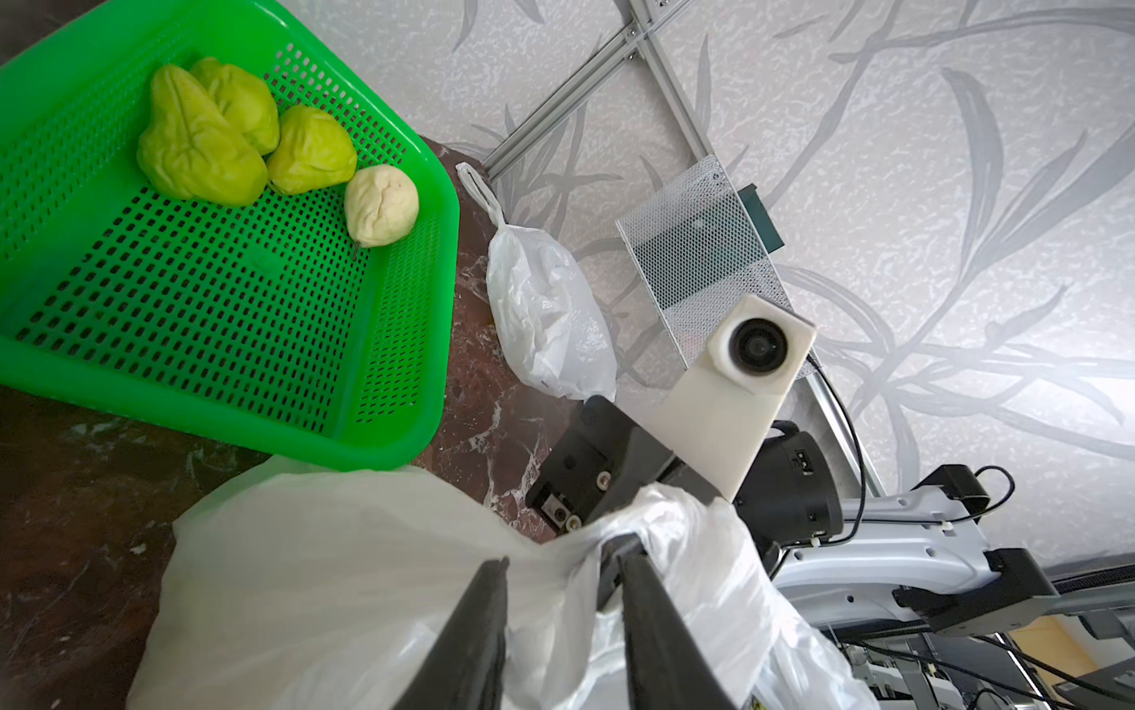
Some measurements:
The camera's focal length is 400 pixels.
the cream pear width, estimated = 0.08 meters
